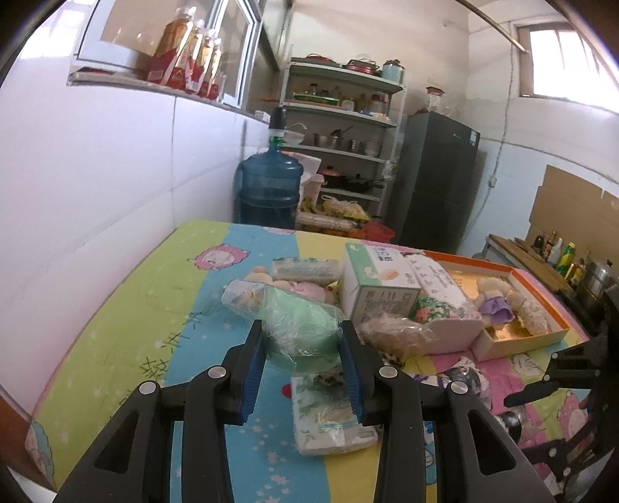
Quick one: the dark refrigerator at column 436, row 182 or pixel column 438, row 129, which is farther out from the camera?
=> dark refrigerator at column 436, row 182
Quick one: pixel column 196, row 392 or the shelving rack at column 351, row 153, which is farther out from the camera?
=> shelving rack at column 351, row 153
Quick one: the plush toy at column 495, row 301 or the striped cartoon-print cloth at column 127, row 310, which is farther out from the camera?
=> plush toy
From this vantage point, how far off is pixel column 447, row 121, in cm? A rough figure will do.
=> 140
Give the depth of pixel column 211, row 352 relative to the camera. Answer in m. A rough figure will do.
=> 0.19
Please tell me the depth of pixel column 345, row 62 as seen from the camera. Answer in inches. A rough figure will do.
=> 62
